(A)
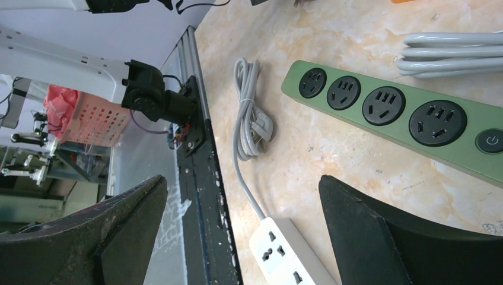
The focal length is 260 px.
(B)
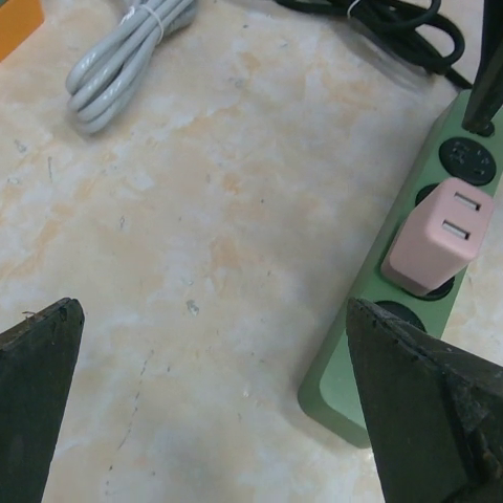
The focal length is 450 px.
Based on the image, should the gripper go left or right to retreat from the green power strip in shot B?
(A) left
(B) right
(A) left
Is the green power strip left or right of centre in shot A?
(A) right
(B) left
(A) right
